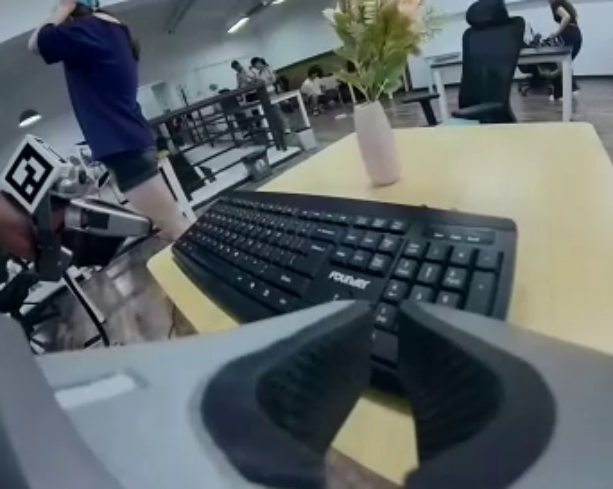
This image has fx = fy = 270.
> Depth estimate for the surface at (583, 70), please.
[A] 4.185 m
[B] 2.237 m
[B] 2.237 m
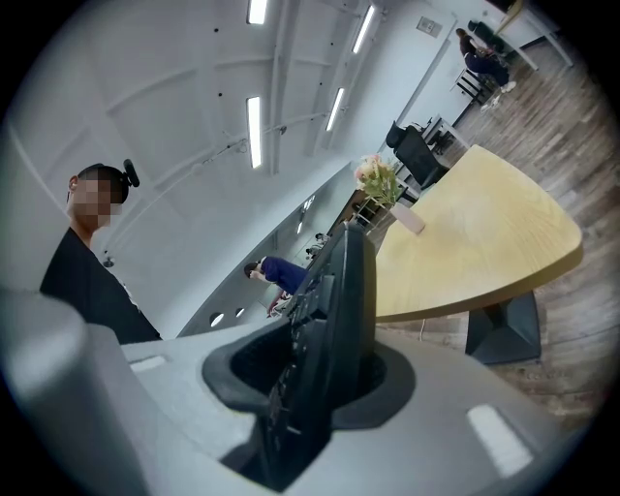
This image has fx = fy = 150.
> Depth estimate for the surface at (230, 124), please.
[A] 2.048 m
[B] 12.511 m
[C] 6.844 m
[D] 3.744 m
[A] 2.048 m
